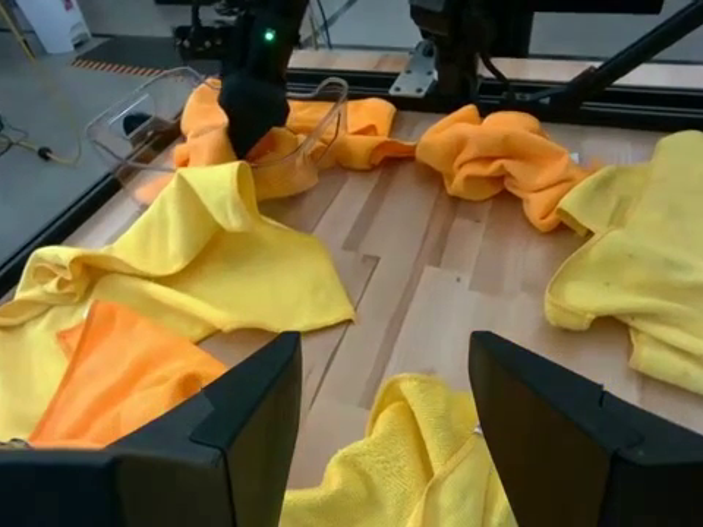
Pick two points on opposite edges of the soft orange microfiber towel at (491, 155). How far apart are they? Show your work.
True size ≈ 15.7 cm
Edge pixels: (427, 130), (570, 187)
Apparent size = √((570 − 427)² + (187 − 130)²) = 154 px
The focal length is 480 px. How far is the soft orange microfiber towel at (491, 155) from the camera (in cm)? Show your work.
Distance = focal length × true size ÷ apparent size = 480 × 15.7 ÷ 154 = 48.9 cm
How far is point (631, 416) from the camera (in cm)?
6.6
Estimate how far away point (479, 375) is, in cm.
9.9
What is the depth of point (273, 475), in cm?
8.0
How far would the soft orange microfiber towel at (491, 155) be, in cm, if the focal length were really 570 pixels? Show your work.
Distance = focal length × true size ÷ apparent size = 570 × 15.7 ÷ 154 = 58.1 cm
